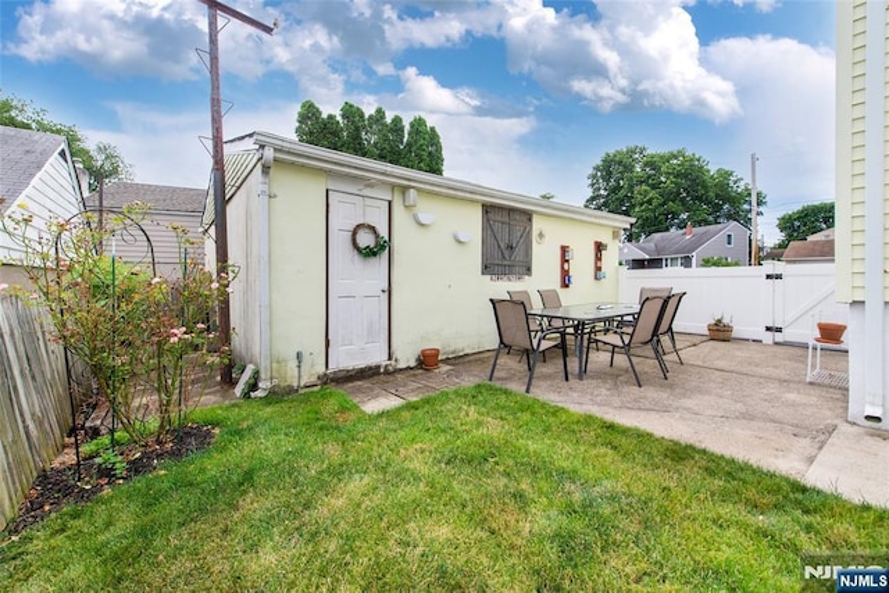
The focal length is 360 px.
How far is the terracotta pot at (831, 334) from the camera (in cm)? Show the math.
Opposite edges: (817, 328), (846, 328)
Real size ~ 32.3 cm
Apparent size = 846 - 817 = 29 px
Distance = focal length * real size / apparent size = 360 * 32.3 / 29 = 401.0 cm
